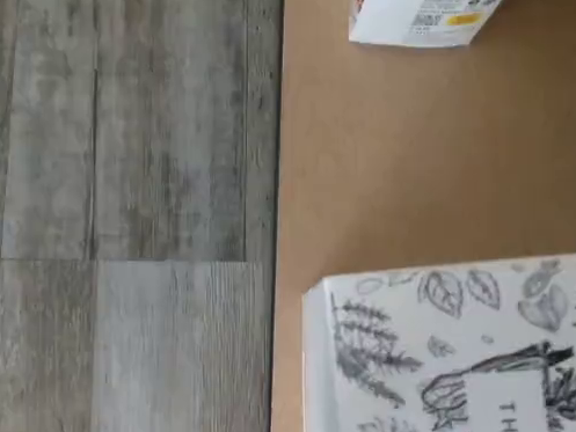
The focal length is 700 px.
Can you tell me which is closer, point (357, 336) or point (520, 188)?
point (357, 336)

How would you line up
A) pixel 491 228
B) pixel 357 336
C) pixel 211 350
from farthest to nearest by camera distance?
pixel 211 350 > pixel 491 228 > pixel 357 336

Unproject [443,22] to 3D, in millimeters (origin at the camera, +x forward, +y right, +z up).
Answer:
(304, 67, 84)

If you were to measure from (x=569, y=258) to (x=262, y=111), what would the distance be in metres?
0.287

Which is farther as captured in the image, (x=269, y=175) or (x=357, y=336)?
(x=269, y=175)

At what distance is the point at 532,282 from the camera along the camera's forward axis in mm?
139

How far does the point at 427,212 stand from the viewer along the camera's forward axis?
327 millimetres

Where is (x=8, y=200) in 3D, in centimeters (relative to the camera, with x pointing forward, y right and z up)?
(39.5, -15.7, 0.8)

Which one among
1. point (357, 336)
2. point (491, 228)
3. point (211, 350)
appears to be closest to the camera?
point (357, 336)

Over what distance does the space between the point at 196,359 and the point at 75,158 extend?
0.438 ft

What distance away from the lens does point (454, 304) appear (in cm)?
13.8

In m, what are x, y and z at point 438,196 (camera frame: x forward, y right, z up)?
(0.328, 0.071, 0.009)

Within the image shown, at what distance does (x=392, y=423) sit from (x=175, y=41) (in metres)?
0.324

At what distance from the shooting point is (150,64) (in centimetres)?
41.0

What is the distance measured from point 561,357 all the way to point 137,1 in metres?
0.349

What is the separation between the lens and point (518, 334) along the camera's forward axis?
136 mm

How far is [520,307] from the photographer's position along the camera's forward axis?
0.138 metres

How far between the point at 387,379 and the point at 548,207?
0.723 ft

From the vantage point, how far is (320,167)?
1.080 ft

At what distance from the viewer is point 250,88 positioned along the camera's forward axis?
411 mm

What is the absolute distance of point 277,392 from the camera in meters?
0.317

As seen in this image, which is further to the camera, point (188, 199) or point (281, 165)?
point (188, 199)

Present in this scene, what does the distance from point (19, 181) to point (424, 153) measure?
227 millimetres
